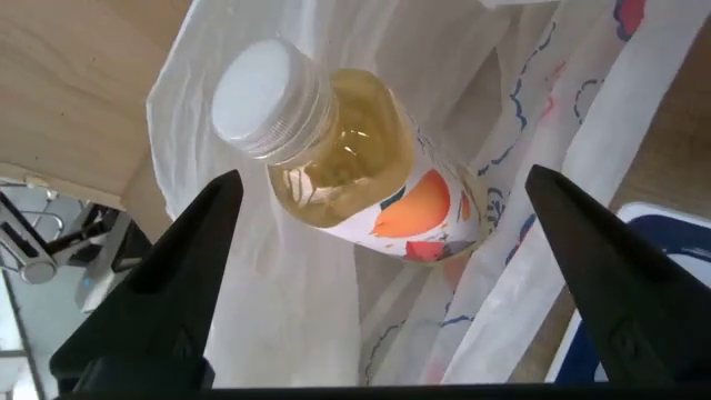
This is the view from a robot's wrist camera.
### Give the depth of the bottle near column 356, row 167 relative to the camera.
0.139 m, roughly.

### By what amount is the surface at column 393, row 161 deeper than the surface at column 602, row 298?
About 0.060 m.

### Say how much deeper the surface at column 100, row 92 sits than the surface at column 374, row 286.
By about 0.225 m.

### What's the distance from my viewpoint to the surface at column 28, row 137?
Roughly 0.435 m.

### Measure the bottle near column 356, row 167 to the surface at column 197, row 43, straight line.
roughly 0.084 m

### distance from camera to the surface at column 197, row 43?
Approximately 0.148 m.

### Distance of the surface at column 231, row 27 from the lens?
I'd say 0.145 m.

